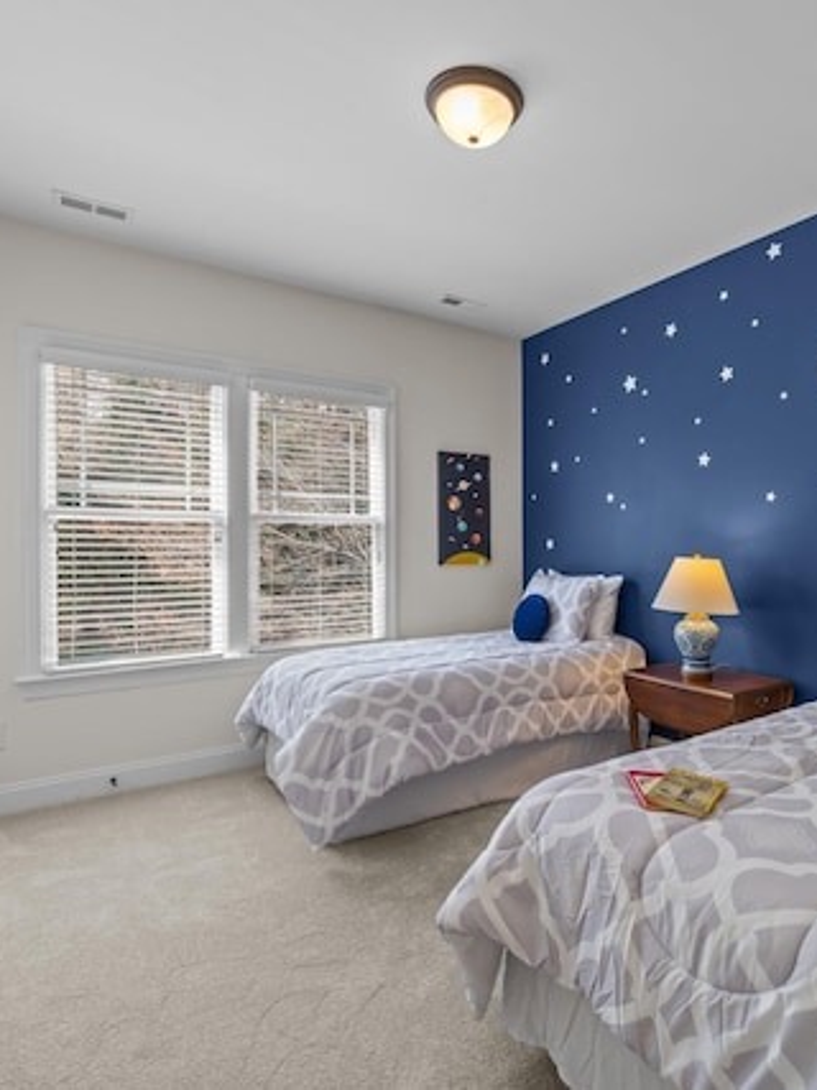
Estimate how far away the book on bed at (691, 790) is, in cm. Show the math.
Edge pixels: (648, 785), (723, 801)
Actual size ≈ 17.6 cm
Size in the image = √((723 - 648)² + (801 - 785)²) = 77 px
Focal length ≈ 680 px
Distance from the camera = focal length · actual size / size in the image = 680 · 17.6 / 77 = 155.4 cm
